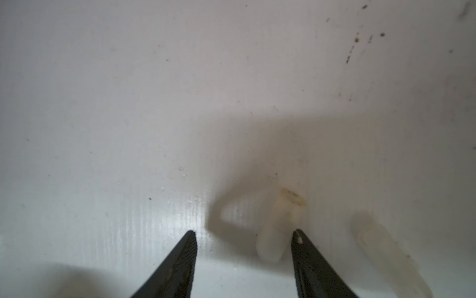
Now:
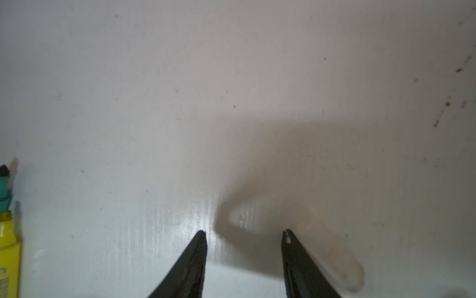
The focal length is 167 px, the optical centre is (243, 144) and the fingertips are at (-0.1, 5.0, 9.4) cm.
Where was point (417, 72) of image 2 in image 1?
[330, 13]
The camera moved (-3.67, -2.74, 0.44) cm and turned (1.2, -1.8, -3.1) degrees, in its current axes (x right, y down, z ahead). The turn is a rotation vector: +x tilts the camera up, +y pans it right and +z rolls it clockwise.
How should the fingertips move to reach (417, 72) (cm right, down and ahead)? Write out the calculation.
In image 1: (330, 13)
Lens distortion: small
With the camera's turn undone = (330, 13) rotated by (-1.2, 1.8, 3.1) degrees = (342, 21)
Parallax in x = 342 - 417 = -75 px
Pixels from centre = 342 - 243 = 99 px
Depth = (focal length × move right - pixels from centre × move ahead) / parallax = (167 × (-3.67) - 99 × 0.44) / (-75) = (-612.89 - 43.56) / (-75) = -656.45 / (-75) = 8.8 cm
Right of the camera ≈ 9.1 cm
Down from the camera ≈ -3.6 cm
From the fingertips = (right, down, depth) - fingertips = (9.1, -3.6, 8.8) - (-0.1, 5.0, 9.4) = (9.2, -8.6, -0.6) cm
Between the fingers? no
